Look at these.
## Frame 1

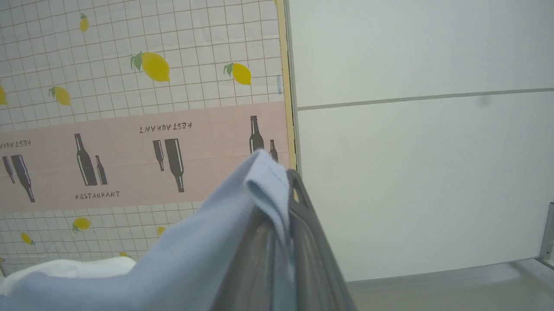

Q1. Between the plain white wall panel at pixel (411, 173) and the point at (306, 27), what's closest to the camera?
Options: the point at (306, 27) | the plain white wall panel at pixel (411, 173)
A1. the point at (306, 27)

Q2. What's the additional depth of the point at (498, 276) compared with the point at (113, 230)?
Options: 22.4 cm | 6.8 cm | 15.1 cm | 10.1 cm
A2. 22.4 cm

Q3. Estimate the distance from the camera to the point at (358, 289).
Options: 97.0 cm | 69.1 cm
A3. 97.0 cm

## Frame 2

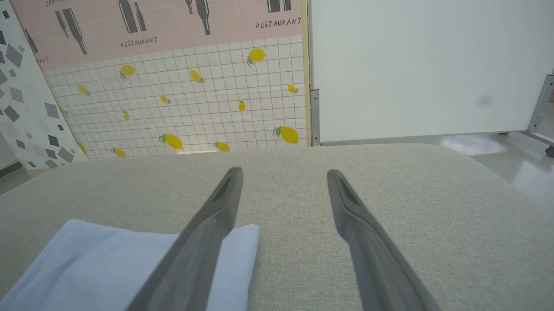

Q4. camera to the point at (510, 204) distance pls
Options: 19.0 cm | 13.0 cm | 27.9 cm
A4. 27.9 cm

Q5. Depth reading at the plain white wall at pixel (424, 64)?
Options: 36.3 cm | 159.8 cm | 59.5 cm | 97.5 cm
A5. 97.5 cm

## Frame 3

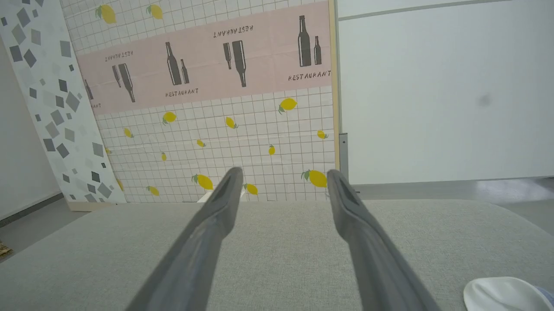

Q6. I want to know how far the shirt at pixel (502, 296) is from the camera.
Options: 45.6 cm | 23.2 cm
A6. 23.2 cm

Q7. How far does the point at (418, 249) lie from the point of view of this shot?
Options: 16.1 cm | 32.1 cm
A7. 32.1 cm

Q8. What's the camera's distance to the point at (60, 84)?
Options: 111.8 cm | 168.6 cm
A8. 111.8 cm

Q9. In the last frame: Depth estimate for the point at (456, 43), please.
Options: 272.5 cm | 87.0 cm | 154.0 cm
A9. 87.0 cm

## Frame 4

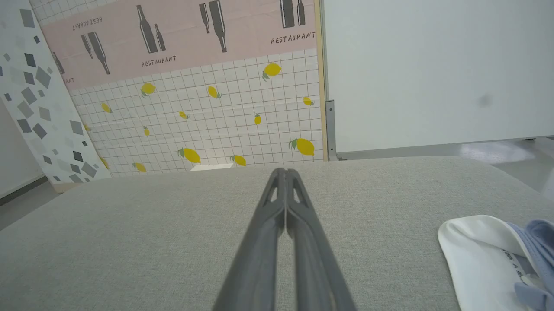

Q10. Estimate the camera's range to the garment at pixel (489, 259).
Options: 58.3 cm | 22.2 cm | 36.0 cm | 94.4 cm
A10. 22.2 cm

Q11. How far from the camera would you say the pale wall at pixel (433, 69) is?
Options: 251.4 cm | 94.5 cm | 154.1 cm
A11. 94.5 cm

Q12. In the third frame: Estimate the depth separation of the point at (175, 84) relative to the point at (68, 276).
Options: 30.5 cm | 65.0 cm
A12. 65.0 cm

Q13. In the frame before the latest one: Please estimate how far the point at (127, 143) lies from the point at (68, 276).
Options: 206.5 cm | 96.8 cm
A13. 96.8 cm

